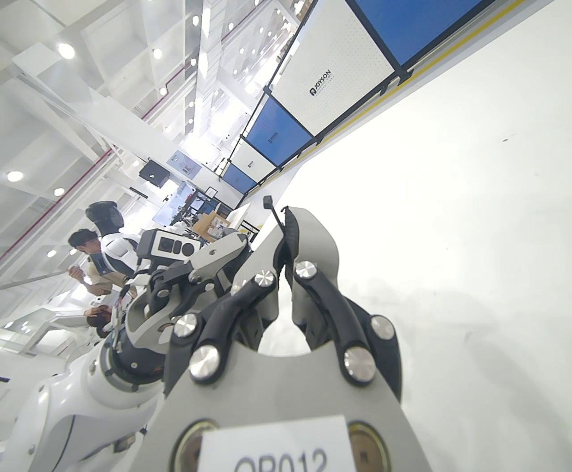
The point at (467, 23) has a depth from the camera of 1.5 m.
In the comparison between the point at (355, 317) and the point at (430, 453), the closer to the camera is the point at (355, 317).
The straight-line distance between the point at (430, 453) and the point at (237, 122) is 6.3 m.
The camera sees the point at (237, 122) at a depth of 5.5 m.
In this photo, of the point at (379, 91) and the point at (147, 73), the one closer to the camera is the point at (379, 91).
The segment joining the point at (249, 58) and the point at (467, 23) has a length of 5.0 m.
From the lens, the point at (249, 58) is about 5.0 m away.
